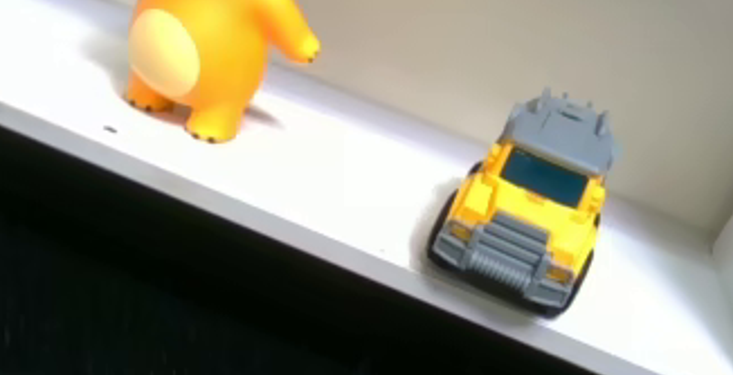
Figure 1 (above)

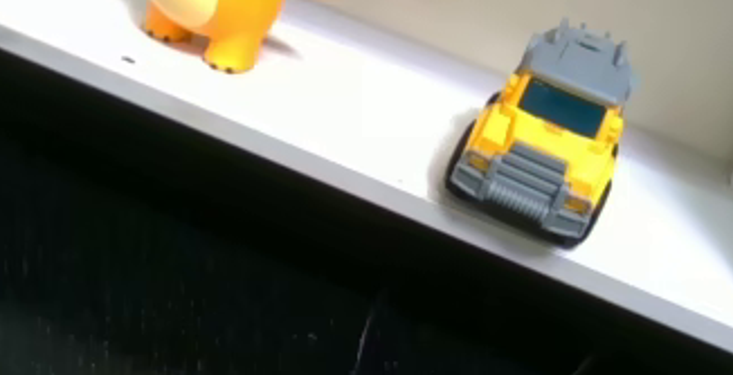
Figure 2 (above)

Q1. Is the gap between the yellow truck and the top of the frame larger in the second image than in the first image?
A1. no

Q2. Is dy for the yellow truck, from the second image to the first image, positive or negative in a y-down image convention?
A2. positive

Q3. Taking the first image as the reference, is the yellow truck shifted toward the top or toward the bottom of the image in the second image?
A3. toward the top

